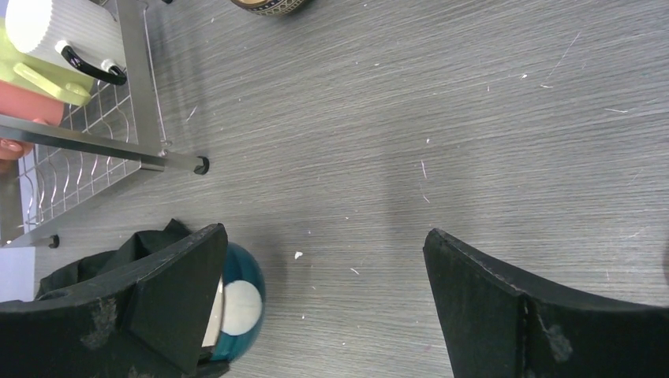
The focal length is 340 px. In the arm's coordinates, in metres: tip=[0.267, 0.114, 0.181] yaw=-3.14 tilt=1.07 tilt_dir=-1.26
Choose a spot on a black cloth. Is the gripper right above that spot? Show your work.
Black cloth: pixel (147, 242)
Spot straight below the gripper: (420, 233)
Gap right in the picture: about -0.306 m
Gap up in the picture: about -0.011 m
Picture right, in the arm's axes = (cos(yaw), sin(yaw)) = (cos(-3.14), sin(-3.14)) = (-1.000, -0.002)
Picture up, in the arm's axes = (-sin(yaw), cos(yaw)) = (0.002, -1.000)
Move = gap right * picture right + gap up * picture up = -0.306 * (-1.000, -0.002) + (-0.011) * (0.002, -1.000) = (0.306, 0.012) m
Goal = tip + move = (0.267, 0.114) + (0.306, 0.012) = (0.573, 0.126) m
Distance to move = sqrt(0.306^2 + 0.012^2) = 0.306 m
Lined up (within 0.02 m)? 0.306 >= 0.02, so no
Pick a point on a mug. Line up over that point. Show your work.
Mug: pixel (61, 31)
Spot straight below the gripper: (420, 233)
Gap right in the picture: about -0.348 m
Gap up in the picture: about 0.219 m
Picture right, in the arm's axes = (cos(yaw), sin(yaw)) = (cos(-3.14), sin(-3.14)) = (-1.000, -0.002)
Picture up, in the arm's axes = (-sin(yaw), cos(yaw)) = (0.002, -1.000)
Move = gap right * picture right + gap up * picture up = -0.348 * (-1.000, -0.002) + 0.219 * (0.002, -1.000) = (0.348, -0.218) m
Goal = tip + move = (0.267, 0.114) + (0.348, -0.218) = (0.615, -0.104) m
Distance to move = sqrt(0.348^2 + (-0.218)^2) = 0.411 m
Lined up before the move (within 0.02 m)? 0.411 >= 0.02, so no
